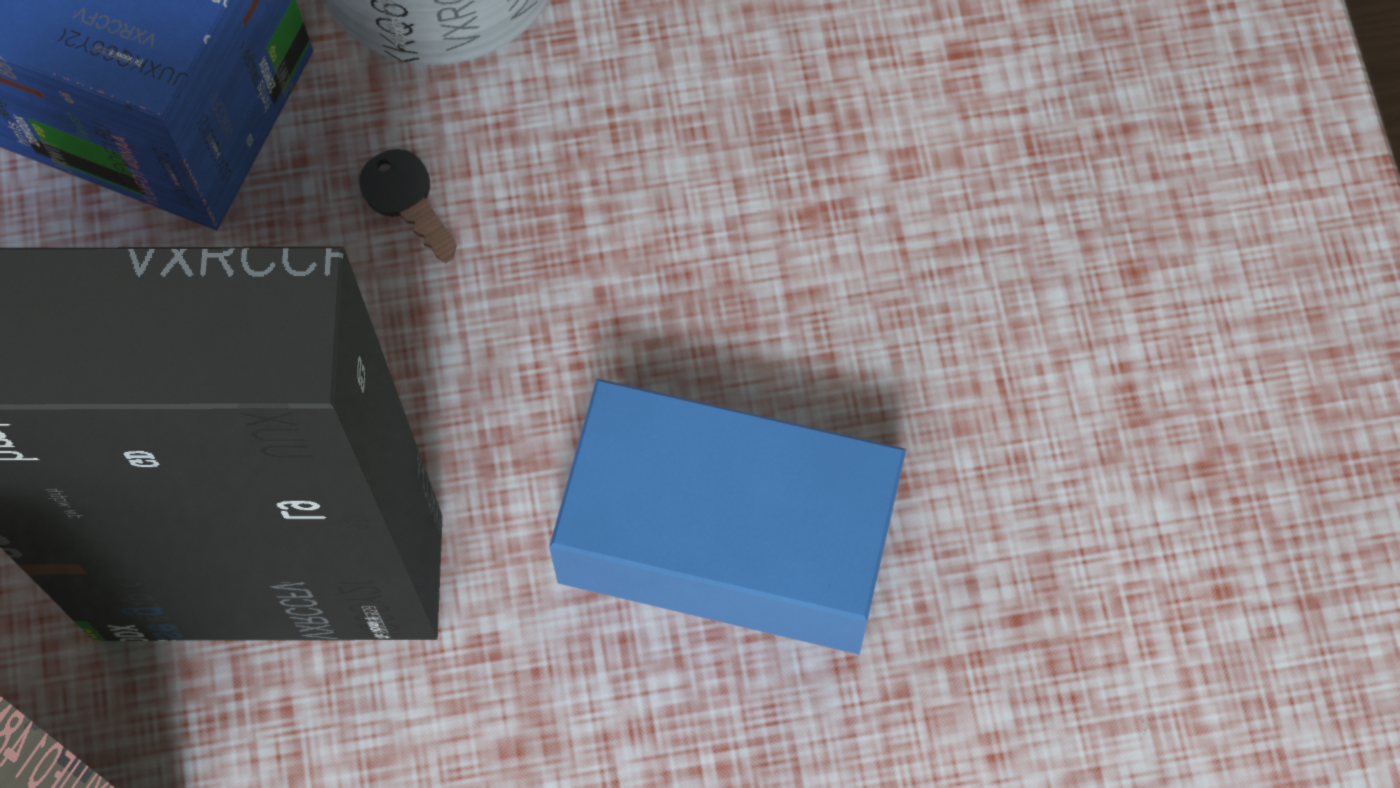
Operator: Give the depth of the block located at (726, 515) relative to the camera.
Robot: Approximately 61.3 centimetres.
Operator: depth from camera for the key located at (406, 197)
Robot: Looks like 68.4 centimetres.
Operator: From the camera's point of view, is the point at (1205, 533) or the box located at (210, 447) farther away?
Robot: The point at (1205, 533) is farther.
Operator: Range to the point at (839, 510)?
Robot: The depth is 61.3 centimetres.
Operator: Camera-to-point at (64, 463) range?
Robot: About 49.9 centimetres from the camera.
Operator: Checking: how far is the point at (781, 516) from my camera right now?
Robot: The depth is 61.3 centimetres.
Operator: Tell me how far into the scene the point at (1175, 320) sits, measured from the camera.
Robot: 67.2 centimetres from the camera.
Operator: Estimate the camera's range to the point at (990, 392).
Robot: Approximately 66.4 centimetres.
